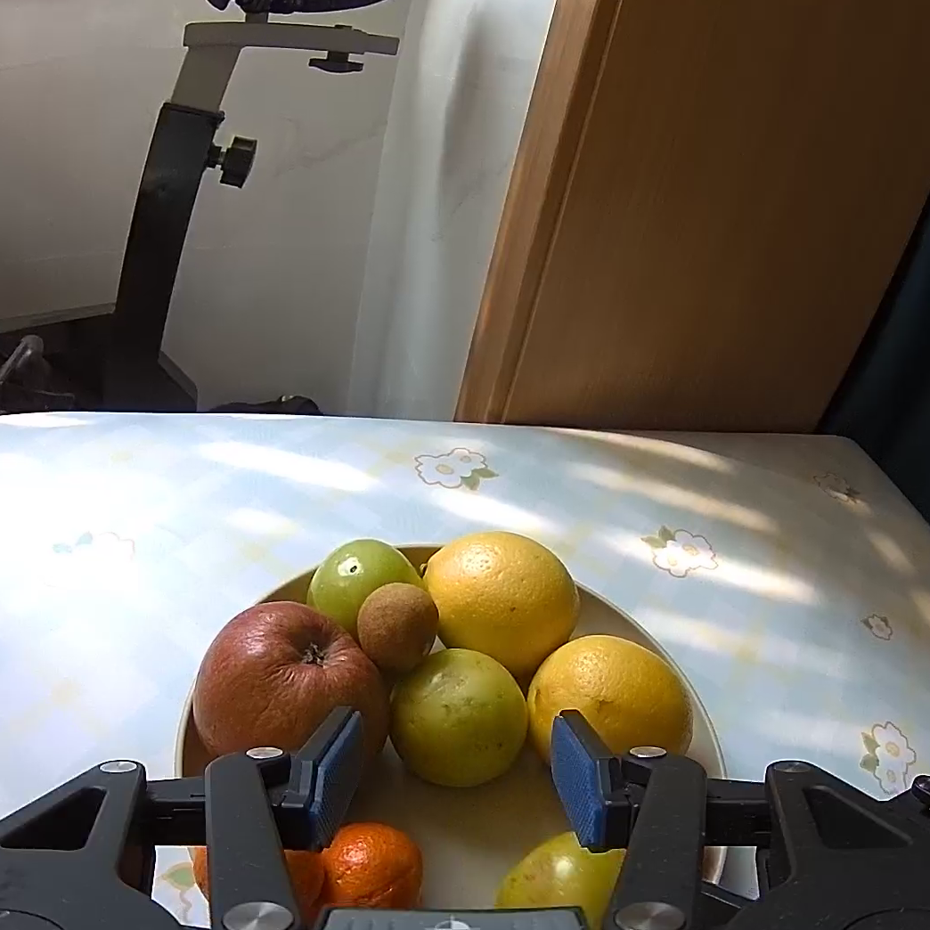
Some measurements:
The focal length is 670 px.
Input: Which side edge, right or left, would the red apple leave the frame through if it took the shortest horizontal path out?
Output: left
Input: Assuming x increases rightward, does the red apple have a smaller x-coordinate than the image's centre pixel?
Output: yes
